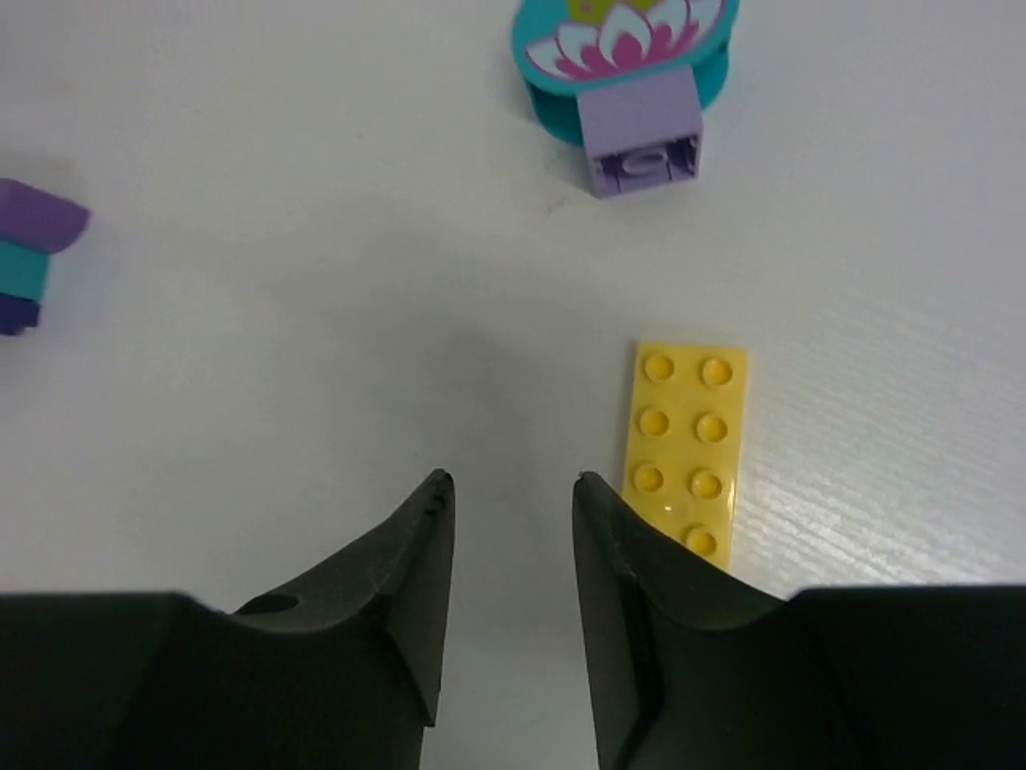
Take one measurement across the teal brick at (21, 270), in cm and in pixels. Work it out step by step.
Physical span: about 1.8 cm
Edge pixels: (16, 295), (26, 250)
Apparent span = sqrt((26 - 16)^2 + (295 - 250)^2) = 46 px
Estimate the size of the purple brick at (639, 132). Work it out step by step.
Physical span: about 3.1 cm
Edge pixels: (586, 145), (701, 119)
Apparent span = sqrt((701 - 586)^2 + (145 - 119)^2) = 118 px
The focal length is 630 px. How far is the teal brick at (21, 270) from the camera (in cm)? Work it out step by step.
Distance = focal length * physical span / apparent span = 630 * 1.8 / 46 = 24.7 cm
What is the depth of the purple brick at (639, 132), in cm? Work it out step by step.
Distance = focal length * physical span / apparent span = 630 * 3.1 / 118 = 16.6 cm
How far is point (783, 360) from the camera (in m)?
0.184
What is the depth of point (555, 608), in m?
0.192
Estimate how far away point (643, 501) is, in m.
0.184
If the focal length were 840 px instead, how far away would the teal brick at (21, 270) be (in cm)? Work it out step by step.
Distance = focal length * physical span / apparent span = 840 * 1.8 / 46 = 32.9 cm
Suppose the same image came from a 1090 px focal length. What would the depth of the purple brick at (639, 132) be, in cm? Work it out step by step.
Distance = focal length * physical span / apparent span = 1090 * 3.1 / 118 = 28.6 cm
